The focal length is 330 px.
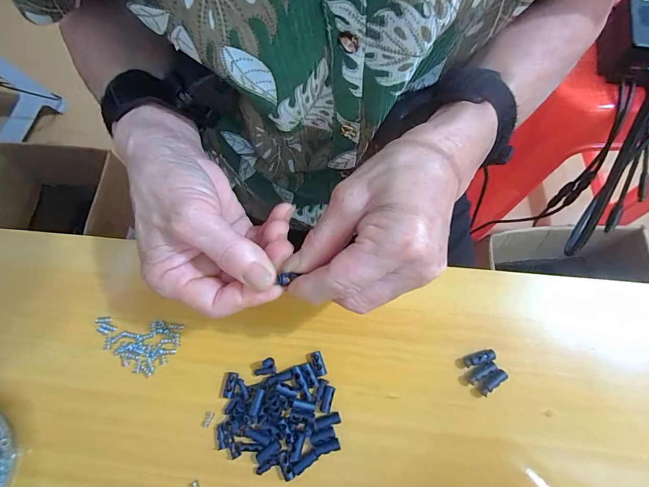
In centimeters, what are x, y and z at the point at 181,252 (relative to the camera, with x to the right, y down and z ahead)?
(-8.5, 0.6, 19.7)

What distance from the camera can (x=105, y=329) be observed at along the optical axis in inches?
10.64

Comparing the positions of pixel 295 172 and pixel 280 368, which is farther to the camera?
pixel 295 172

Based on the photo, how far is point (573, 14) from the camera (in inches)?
8.63

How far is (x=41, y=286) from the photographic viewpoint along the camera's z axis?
0.293 metres

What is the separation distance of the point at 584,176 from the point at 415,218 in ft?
1.278

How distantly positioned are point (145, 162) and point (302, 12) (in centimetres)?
12.3

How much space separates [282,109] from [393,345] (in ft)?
0.642

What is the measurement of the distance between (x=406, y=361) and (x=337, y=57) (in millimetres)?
219

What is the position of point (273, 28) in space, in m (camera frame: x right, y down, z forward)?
(-0.028, -0.119, 0.185)

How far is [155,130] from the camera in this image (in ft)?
0.716

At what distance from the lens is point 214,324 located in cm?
27.4

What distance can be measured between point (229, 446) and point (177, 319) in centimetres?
10.6

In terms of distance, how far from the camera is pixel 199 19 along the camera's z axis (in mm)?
175

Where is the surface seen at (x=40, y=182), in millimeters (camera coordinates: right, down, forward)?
(-624, -133, 731)

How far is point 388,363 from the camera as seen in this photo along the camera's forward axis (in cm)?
25.5

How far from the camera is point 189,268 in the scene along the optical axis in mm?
199

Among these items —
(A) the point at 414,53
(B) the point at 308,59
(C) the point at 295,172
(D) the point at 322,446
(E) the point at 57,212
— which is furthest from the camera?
(E) the point at 57,212

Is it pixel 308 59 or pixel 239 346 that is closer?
pixel 308 59

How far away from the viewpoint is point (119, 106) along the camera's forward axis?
0.226 meters

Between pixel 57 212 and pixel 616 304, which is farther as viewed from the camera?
pixel 57 212

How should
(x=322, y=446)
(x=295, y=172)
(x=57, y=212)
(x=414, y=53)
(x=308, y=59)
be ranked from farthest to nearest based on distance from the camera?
(x=57, y=212) → (x=295, y=172) → (x=322, y=446) → (x=308, y=59) → (x=414, y=53)

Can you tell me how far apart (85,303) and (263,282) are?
0.663 feet
